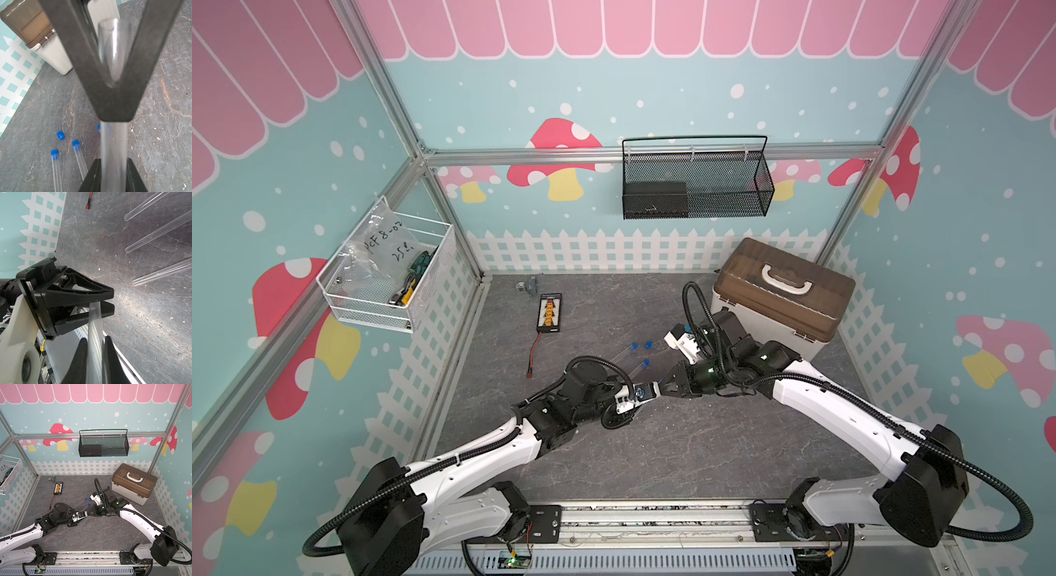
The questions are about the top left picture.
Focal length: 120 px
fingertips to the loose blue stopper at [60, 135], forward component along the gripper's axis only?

Approximately 0.173 metres.

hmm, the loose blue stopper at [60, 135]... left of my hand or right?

Left.

